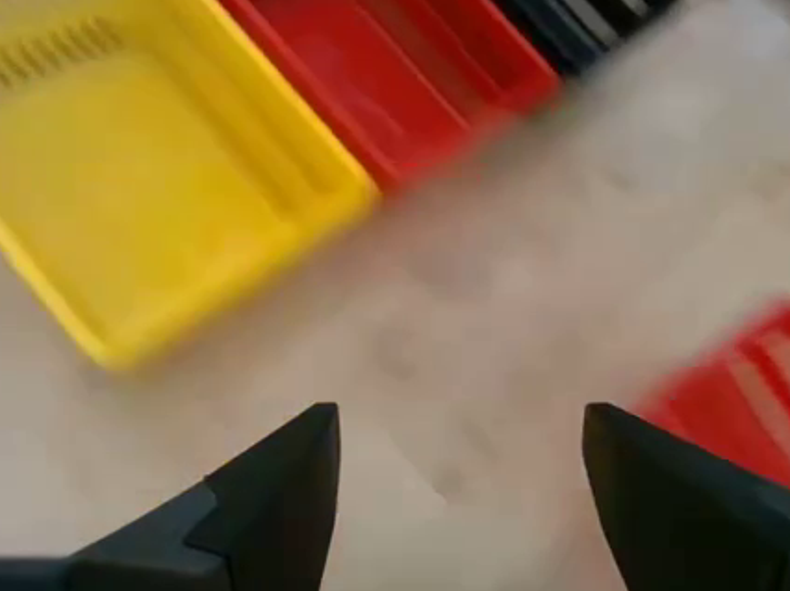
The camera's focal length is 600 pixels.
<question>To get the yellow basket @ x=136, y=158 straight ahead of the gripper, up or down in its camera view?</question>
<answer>Up</answer>
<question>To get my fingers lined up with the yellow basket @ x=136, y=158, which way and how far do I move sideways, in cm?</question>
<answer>Left by 12.4 cm</answer>
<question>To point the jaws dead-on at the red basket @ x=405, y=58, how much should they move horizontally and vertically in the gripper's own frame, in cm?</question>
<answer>Left by 1.2 cm, up by 8.0 cm</answer>
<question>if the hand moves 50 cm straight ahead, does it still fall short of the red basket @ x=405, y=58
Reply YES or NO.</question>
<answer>NO</answer>
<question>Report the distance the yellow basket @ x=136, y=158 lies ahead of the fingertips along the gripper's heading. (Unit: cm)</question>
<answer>About 16.1 cm</answer>
